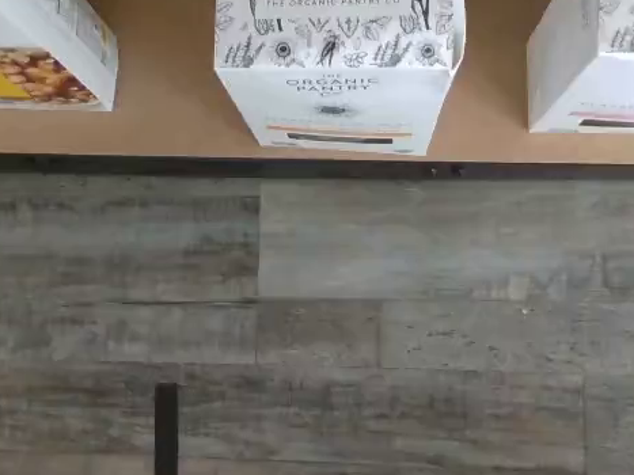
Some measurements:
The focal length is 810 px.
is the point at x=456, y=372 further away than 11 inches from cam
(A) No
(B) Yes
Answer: B
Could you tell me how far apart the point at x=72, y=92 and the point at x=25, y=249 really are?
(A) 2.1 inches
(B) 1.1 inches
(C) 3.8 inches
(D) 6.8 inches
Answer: D
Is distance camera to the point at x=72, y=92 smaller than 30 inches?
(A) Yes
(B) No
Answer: A
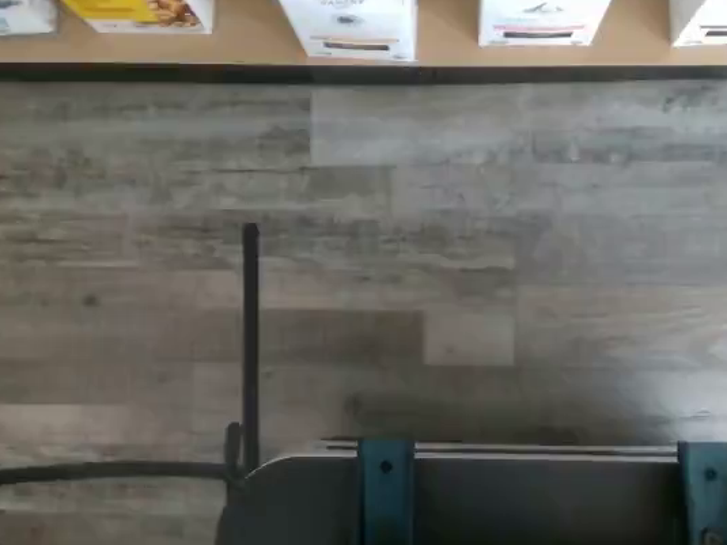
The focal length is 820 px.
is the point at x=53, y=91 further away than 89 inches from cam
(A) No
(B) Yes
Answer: A
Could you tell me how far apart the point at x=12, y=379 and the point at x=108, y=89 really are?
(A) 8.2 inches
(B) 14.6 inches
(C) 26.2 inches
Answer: B
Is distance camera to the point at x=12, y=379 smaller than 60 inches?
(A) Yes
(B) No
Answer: A
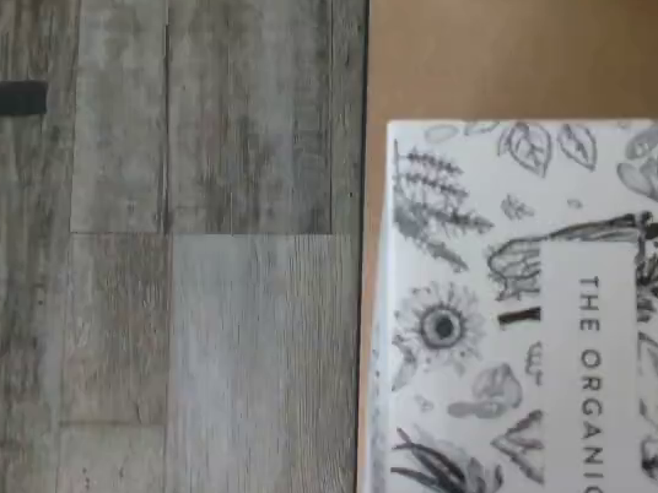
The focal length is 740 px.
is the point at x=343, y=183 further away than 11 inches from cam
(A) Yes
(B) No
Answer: A
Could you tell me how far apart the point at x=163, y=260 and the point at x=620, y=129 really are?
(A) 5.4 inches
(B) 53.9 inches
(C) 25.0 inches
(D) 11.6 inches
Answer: D
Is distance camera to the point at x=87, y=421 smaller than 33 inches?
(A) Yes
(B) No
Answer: A
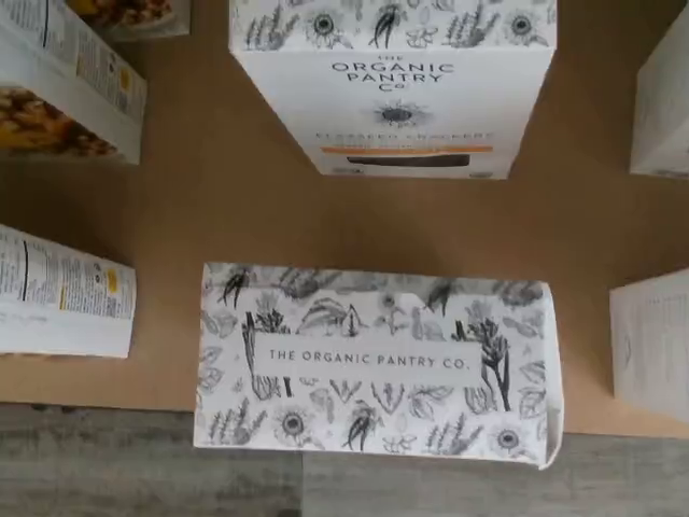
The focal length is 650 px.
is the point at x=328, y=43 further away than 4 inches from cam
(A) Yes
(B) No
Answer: A
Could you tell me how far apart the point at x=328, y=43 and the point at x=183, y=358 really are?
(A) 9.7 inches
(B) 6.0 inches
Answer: A
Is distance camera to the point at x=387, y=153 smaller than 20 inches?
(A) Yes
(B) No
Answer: A
